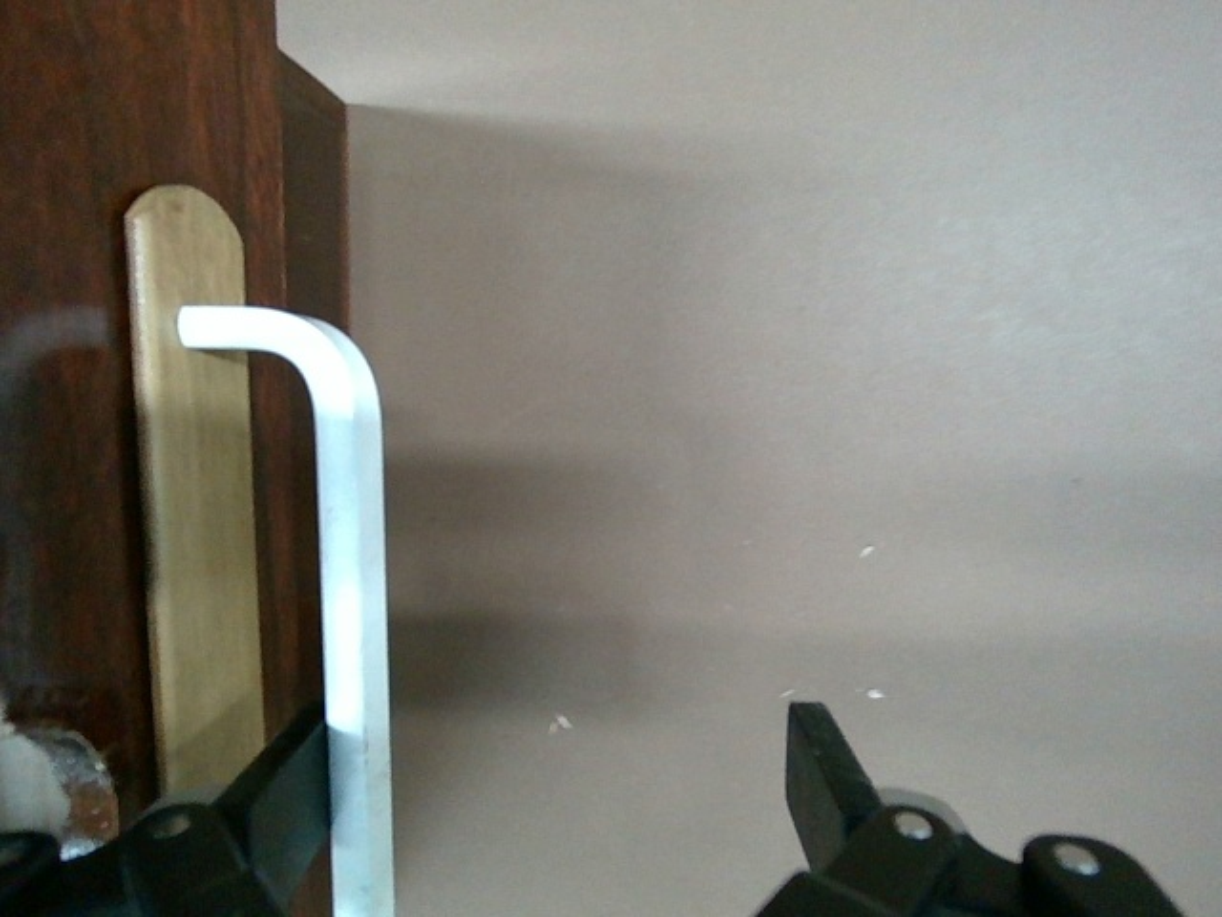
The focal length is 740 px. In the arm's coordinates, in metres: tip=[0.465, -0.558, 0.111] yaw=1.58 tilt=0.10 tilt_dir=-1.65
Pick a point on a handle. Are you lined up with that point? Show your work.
Handle: at (352, 572)
Spot straight below the gripper: (623, 603)
Offset right in the picture ~ -0.032 m
Offset up in the picture ~ 0.047 m
Picture right, in the arm's axes = (cos(yaw), sin(yaw)) = (cos(1.58), sin(1.58)) = (-0.009, 1.000)
Picture up, in the arm's axes = (-sin(yaw), cos(yaw)) = (-1.000, -0.009)
Move = offset right * picture right + offset up * picture up = -0.032 * (-0.009, 1.000) + 0.047 * (-1.000, -0.009) = (-0.047, -0.032) m
Goal = tip + move = (0.465, -0.558) + (-0.047, -0.032) = (0.418, -0.590) m
Distance to move = sqrt((-0.047)**2 + (-0.032)**2) = 0.057 m
Lined up (within 0.02 m)? 0.057 >= 0.02, so no
